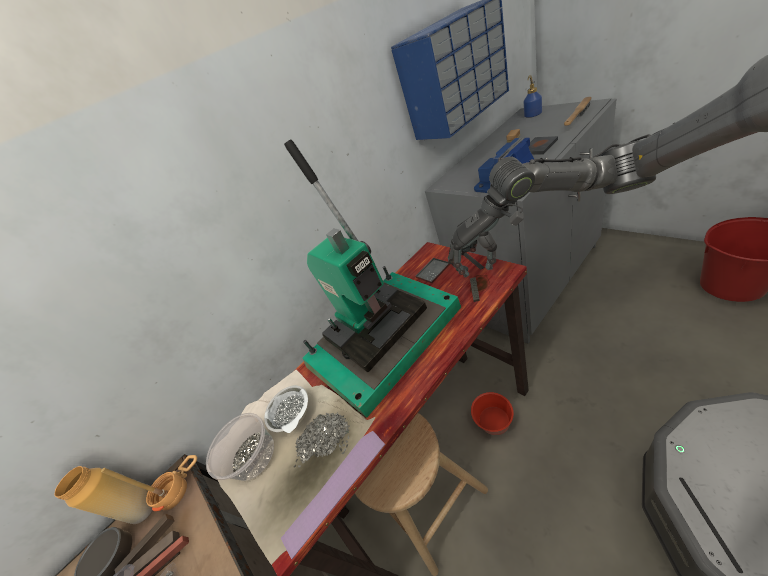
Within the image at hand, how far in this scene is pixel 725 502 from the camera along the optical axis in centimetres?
76.3

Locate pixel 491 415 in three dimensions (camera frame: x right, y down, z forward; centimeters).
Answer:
(46.4, 55.0, 134.7)

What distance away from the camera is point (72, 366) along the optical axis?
707 mm

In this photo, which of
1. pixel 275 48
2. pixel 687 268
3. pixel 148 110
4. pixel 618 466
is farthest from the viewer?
pixel 687 268

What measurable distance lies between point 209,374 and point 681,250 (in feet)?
7.243

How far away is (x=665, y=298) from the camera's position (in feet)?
4.775

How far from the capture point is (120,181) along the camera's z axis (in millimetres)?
671

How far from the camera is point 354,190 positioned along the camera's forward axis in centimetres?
107.6

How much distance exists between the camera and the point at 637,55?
132.0cm

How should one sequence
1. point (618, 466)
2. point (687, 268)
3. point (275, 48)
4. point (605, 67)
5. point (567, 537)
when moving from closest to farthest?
point (275, 48) → point (567, 537) → point (618, 466) → point (605, 67) → point (687, 268)

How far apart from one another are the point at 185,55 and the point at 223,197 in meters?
0.303

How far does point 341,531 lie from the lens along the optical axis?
1017 mm

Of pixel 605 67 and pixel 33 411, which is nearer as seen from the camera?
pixel 33 411

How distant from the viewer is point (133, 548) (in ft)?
2.537

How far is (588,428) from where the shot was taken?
3.913 feet

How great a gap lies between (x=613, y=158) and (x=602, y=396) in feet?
3.153

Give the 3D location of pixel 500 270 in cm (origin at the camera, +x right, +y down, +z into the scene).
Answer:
(35.0, -5.3, 93.8)

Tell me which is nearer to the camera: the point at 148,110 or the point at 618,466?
the point at 148,110

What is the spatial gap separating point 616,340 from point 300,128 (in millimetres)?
1536

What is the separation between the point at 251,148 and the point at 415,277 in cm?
60.9

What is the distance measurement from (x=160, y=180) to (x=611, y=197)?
209.7 cm

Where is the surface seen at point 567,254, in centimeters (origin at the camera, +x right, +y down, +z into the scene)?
(86.5, -15.8, 147.2)

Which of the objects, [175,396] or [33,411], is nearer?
[33,411]
